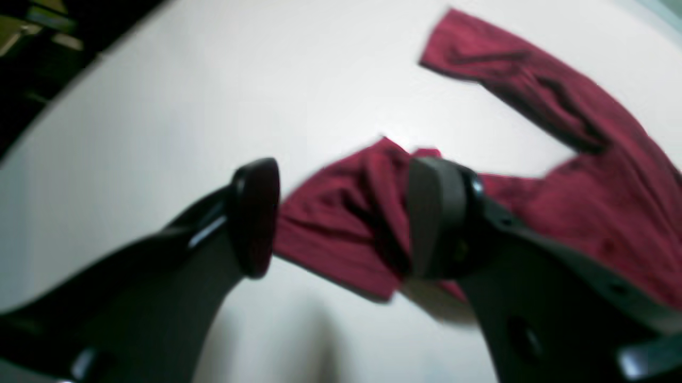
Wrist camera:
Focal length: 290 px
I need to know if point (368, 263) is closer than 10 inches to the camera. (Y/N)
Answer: Y
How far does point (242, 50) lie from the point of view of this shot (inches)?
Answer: 10.6 inches
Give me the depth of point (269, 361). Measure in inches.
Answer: 6.5 inches
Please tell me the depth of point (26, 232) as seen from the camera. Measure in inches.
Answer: 7.3 inches
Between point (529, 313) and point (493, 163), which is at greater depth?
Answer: point (493, 163)
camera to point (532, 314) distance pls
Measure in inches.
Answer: 2.5 inches
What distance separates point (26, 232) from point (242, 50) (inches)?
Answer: 8.4 inches
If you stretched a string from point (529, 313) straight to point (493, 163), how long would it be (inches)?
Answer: 7.8 inches
